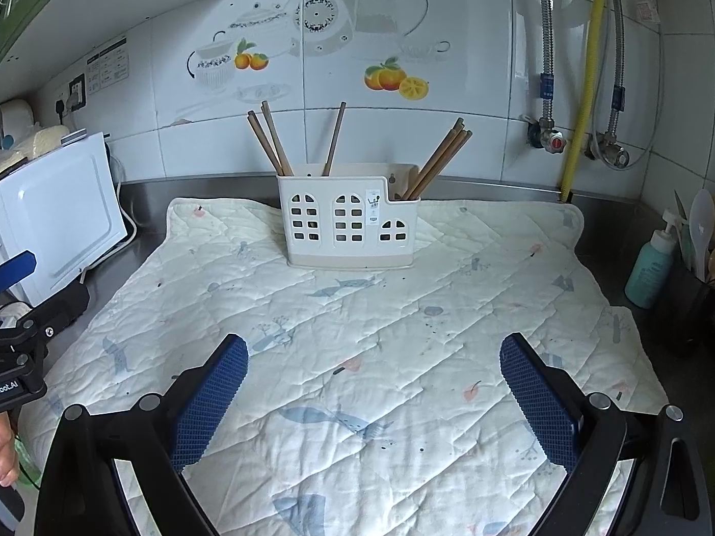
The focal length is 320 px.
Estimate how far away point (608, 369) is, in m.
0.267
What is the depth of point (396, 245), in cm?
45.1
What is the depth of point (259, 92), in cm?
46.0
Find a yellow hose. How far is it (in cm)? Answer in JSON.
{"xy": [594, 29], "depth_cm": 28.4}
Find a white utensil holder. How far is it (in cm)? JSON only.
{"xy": [345, 218], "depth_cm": 42.3}
